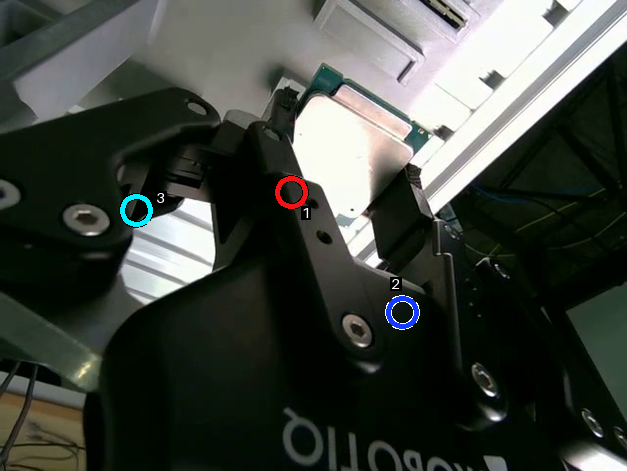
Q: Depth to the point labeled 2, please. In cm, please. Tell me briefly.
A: Roughly 9.2cm.
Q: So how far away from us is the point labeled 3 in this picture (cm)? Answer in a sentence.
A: That's 10.9cm.
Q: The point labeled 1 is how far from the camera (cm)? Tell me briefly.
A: Maybe 9.1cm.
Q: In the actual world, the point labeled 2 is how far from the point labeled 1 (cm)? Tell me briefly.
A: Looks like 3.8cm.
